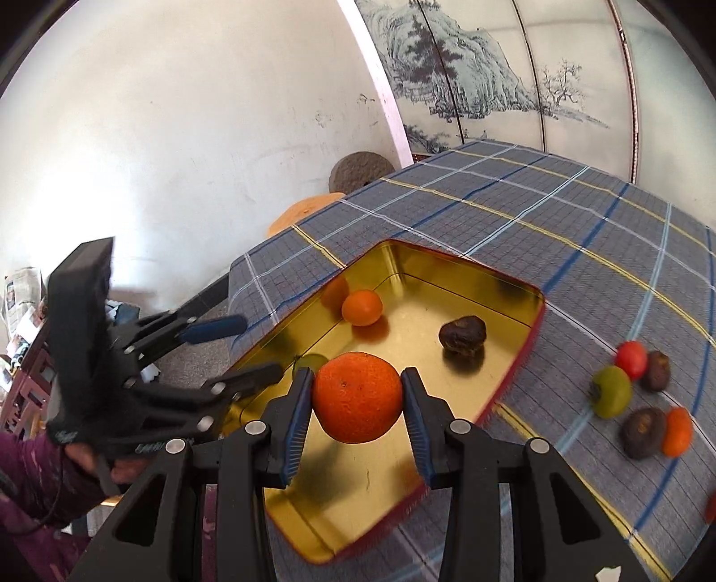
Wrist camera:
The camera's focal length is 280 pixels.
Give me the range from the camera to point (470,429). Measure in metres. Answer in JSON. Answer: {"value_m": 0.071}
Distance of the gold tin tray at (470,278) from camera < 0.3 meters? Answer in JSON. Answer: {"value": true}
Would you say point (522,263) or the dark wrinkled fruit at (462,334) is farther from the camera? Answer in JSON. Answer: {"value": "point (522,263)"}
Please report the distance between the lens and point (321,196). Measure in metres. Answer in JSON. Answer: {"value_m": 1.074}
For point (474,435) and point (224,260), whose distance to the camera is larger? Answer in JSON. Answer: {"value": "point (224,260)"}
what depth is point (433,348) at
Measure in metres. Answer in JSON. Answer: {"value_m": 0.226}
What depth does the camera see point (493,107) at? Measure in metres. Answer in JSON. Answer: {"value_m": 0.891}
